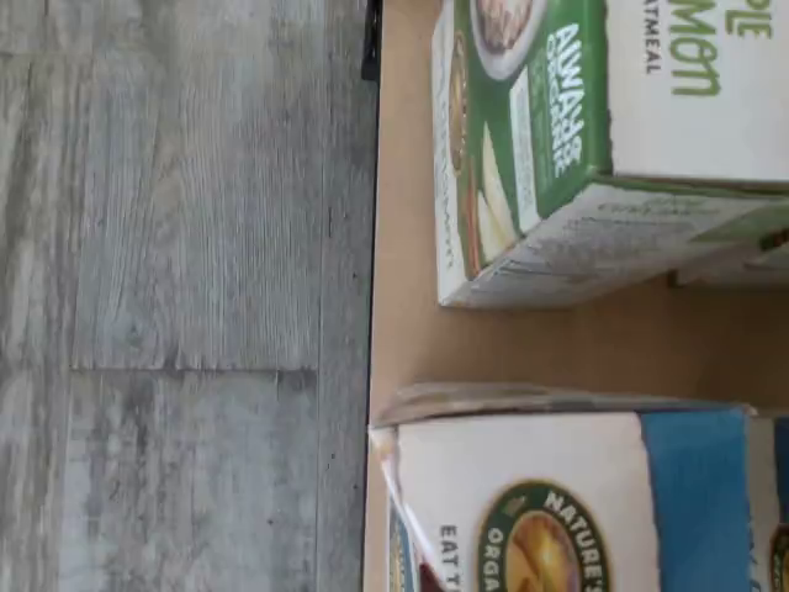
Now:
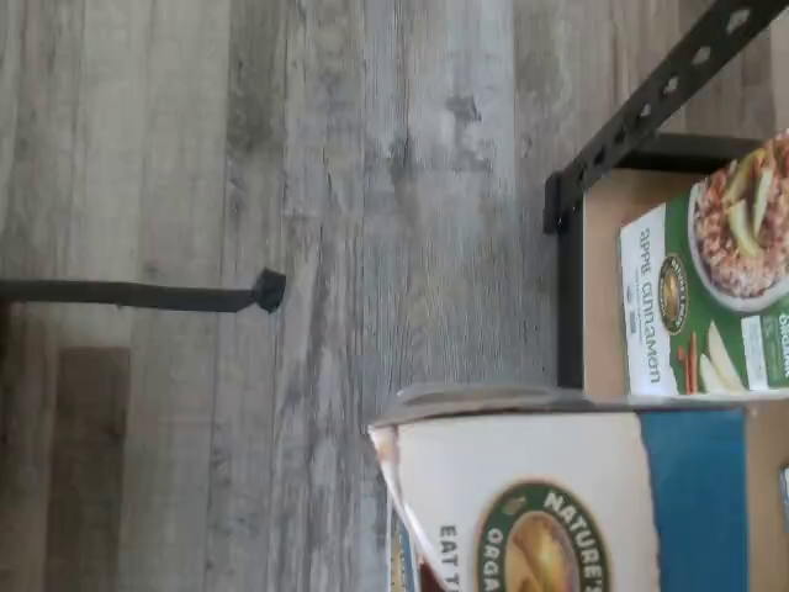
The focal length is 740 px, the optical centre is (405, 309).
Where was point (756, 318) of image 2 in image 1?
[524, 76]
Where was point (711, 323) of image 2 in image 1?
[485, 128]
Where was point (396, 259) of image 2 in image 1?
[139, 114]
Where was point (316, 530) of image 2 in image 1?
out of view
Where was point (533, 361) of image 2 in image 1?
[339, 265]
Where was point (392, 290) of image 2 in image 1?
[131, 159]
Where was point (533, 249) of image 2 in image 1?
[346, 103]
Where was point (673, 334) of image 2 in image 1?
[458, 175]
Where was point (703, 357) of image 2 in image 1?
[479, 195]
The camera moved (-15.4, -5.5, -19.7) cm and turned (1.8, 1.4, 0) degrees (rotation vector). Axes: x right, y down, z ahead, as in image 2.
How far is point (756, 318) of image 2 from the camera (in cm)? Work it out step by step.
In image 1: (524, 76)
Lens distortion: small
With the camera's turn undone = (524, 76) rotated by (-1.8, -1.4, 0) degrees = (505, 102)
Disparity in x = 505 - 756 = -251 px
Pixels from centre = 505 - 405 = 100 px
Depth = (focal length * move right - pixels from centre * move ahead) / disparity = (740 * (-15.4) - 100 * (-19.7)) / (-251) = (-11396 - (-1970)) / (-251) = -9426 / (-251) = 37.6 cm
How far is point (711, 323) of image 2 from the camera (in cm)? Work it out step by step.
In image 1: (485, 128)
Lens distortion: small
With the camera's turn undone = (485, 128) rotated by (-1.8, -1.4, 0) degrees = (466, 153)
Disparity in x = 466 - 711 = -245 px
Pixels from centre = 466 - 405 = 61 px
Depth = (focal length * move right - pixels from centre * move ahead) / disparity = (740 * (-15.4) - 61 * (-19.7)) / (-245) = (-11396 - (-1201.7)) / (-245) = -10194.3 / (-245) = 41.6 cm
